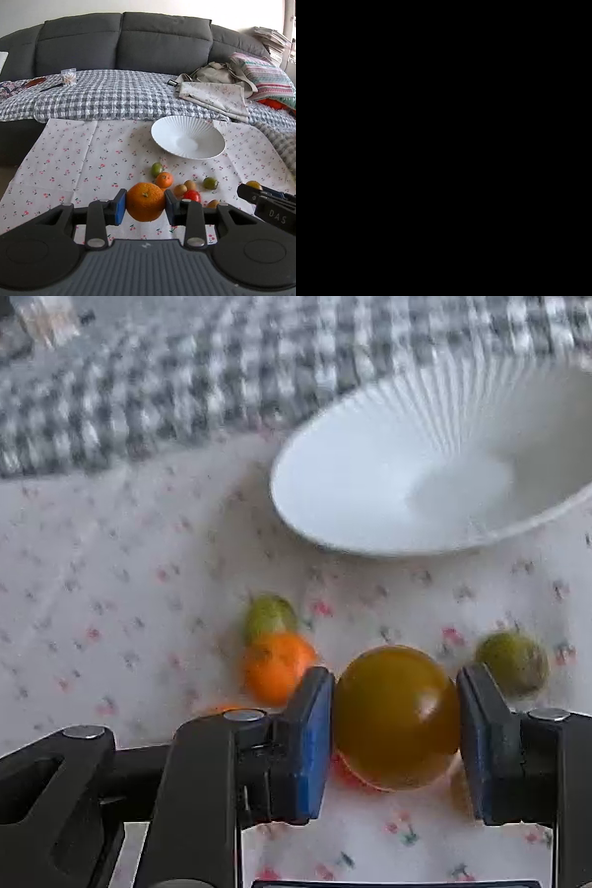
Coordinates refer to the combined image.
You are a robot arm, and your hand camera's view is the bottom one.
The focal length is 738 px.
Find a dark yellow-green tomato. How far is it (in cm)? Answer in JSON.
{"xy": [399, 714], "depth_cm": 12.7}
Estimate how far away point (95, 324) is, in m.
0.791
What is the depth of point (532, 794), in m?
0.094
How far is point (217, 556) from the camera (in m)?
0.450
